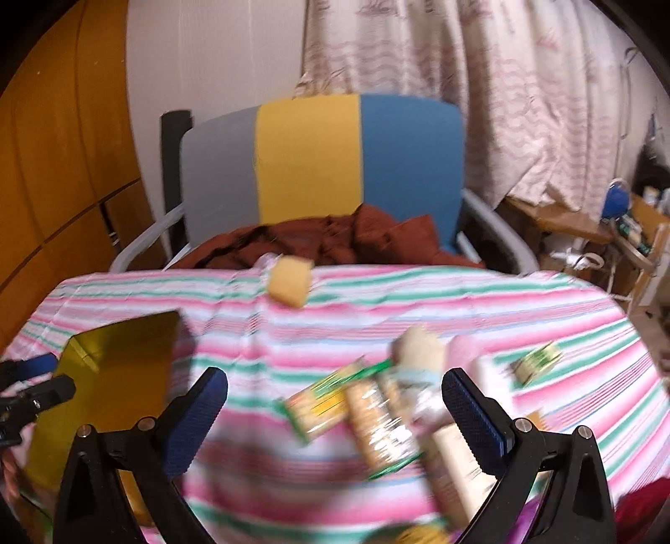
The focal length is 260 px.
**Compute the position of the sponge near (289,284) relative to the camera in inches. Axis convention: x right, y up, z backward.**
(-2.5, 0.5, -14.4)

